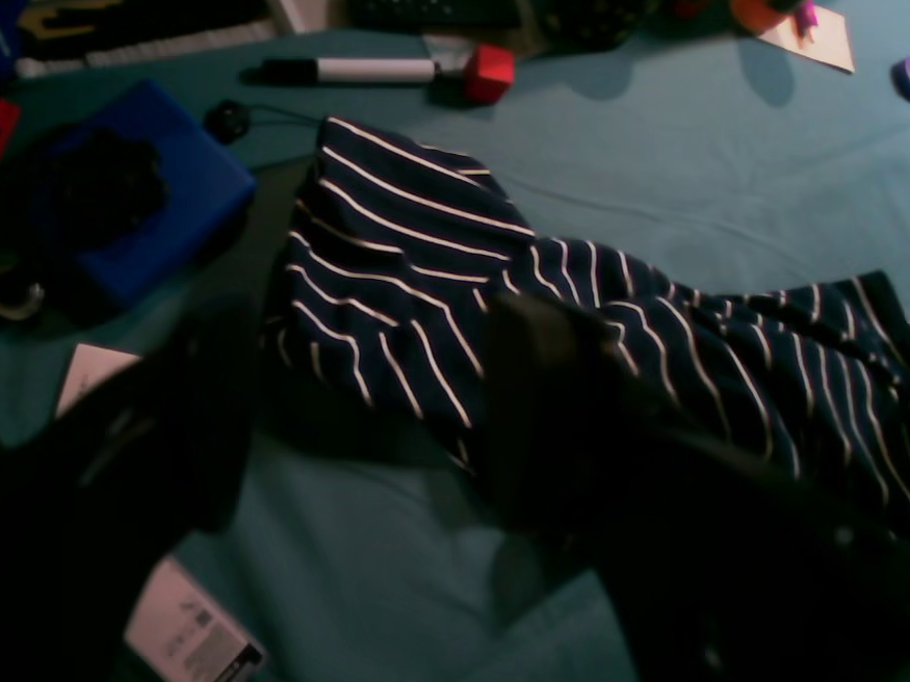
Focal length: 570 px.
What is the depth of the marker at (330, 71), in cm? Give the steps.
Actual size ≈ 13.9 cm
Edge pixels: (260, 71), (438, 71)
Apparent size = 438 − 260 = 178 px
Depth = focal length × actual size ÷ apparent size = 570 × 13.9 ÷ 178 = 44.5 cm
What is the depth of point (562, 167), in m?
0.47
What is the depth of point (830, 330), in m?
0.46
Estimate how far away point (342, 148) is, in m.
0.38
